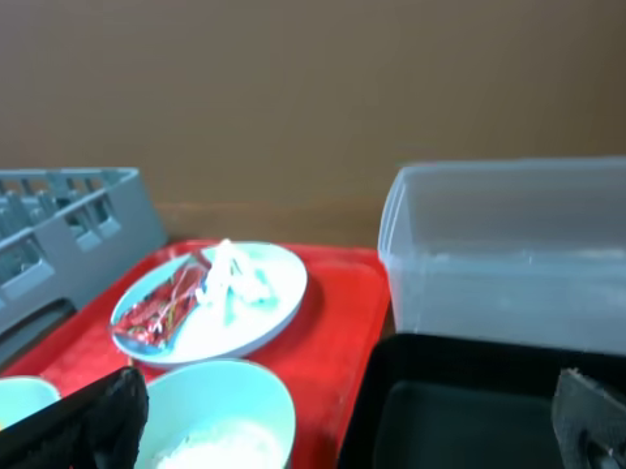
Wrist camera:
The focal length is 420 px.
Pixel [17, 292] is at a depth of 0.40 m.
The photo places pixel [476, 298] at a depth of 0.27 m.
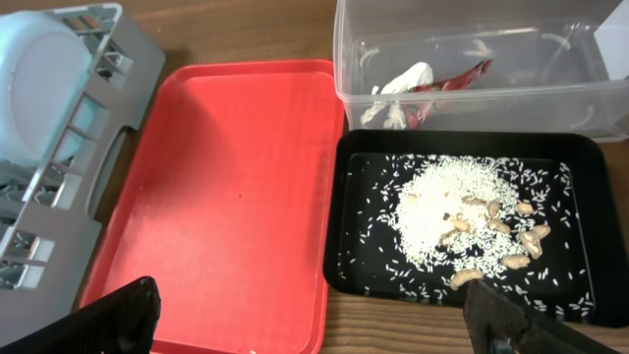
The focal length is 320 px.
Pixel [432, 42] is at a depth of 0.45 m.
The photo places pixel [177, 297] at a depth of 0.38 m.
